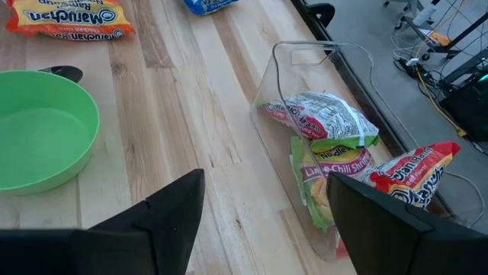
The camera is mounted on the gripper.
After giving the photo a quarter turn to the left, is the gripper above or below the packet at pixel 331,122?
below

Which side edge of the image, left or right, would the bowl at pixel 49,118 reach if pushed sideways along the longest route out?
right

